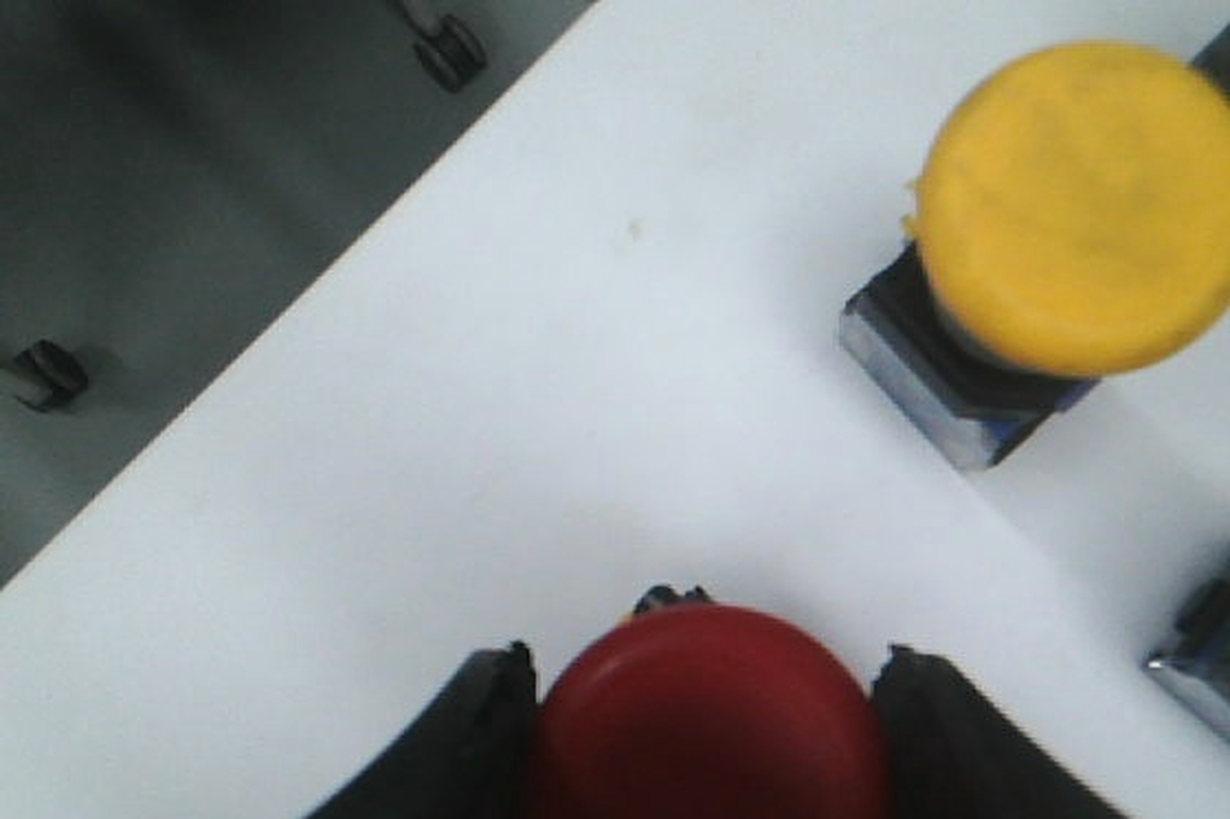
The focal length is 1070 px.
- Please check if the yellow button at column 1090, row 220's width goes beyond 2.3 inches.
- Nope
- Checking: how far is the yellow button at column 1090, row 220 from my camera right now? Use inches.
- 4.9 inches
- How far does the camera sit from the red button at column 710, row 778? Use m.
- 0.106 meters
